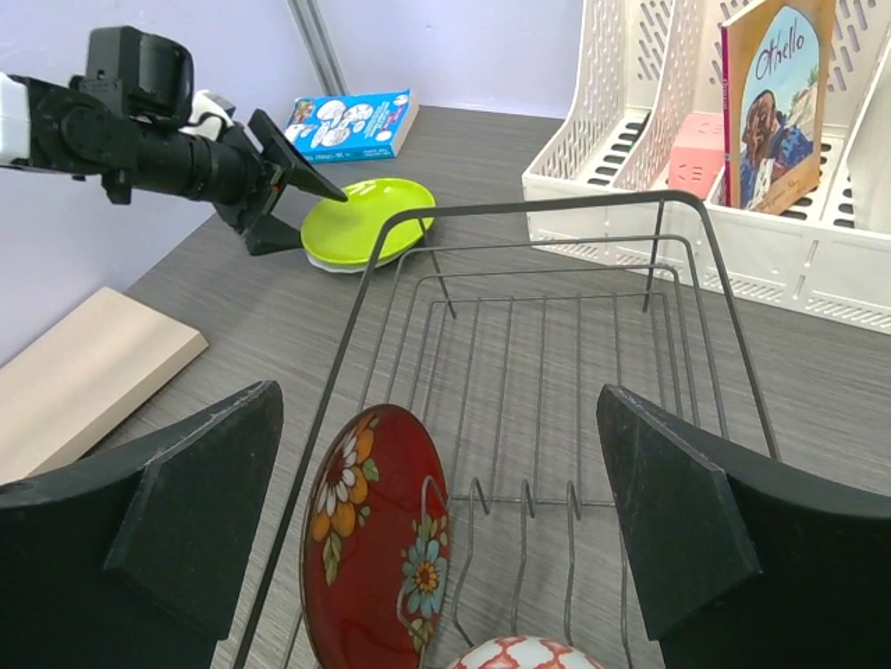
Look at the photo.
the plate seen at (375, 544) offset left or right of the jaws: Left 39 mm.
the plate seen at (375, 544) offset from the gripper tips along pointing direction: 26 mm.
